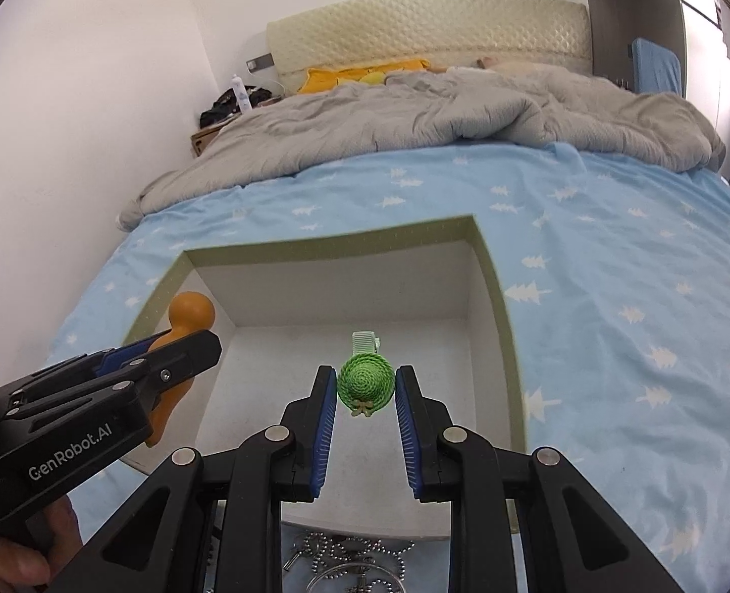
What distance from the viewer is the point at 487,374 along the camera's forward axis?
0.560ft

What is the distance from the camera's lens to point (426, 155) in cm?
49.7

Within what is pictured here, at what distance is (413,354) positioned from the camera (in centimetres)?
24.8

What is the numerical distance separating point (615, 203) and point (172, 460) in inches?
20.76

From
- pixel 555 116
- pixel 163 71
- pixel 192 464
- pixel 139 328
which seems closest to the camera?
pixel 192 464

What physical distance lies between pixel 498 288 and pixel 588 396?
0.141 meters

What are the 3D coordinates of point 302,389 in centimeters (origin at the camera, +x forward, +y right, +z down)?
(24.7, -5.2, 7.7)

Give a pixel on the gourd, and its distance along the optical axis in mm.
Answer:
(189, 314), 146 mm

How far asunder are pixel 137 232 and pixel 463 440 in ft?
2.573

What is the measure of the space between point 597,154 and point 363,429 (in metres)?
0.611

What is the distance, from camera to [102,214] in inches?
33.77

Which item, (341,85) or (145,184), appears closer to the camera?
(341,85)

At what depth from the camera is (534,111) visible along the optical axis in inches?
17.10

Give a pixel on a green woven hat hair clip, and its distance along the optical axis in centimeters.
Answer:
(366, 383), 11.9 centimeters

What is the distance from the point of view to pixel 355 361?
12.5 cm

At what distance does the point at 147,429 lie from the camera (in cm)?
7.3

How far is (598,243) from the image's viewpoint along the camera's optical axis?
0.946 feet

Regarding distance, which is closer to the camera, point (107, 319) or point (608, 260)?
point (608, 260)

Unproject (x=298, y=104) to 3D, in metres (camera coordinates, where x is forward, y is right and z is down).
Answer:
(0.921, -0.233, -0.675)
